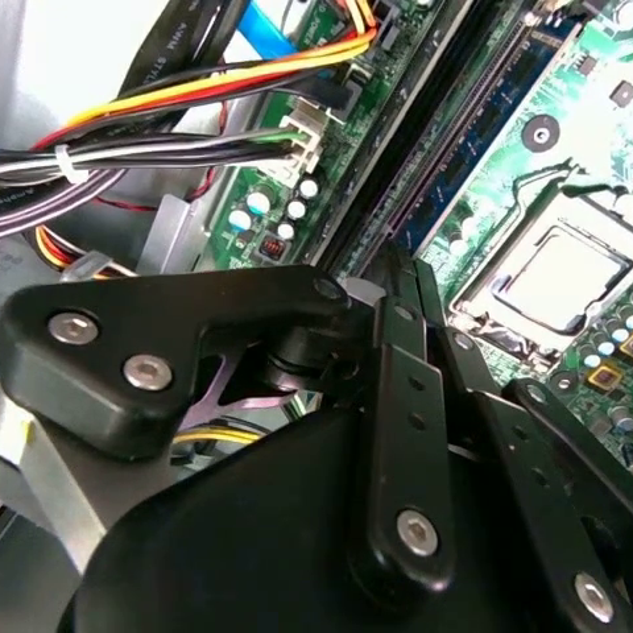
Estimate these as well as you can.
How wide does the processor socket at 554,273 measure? The processor socket at 554,273: about 6.6 cm.
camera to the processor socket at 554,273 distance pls Maybe 18.9 cm.
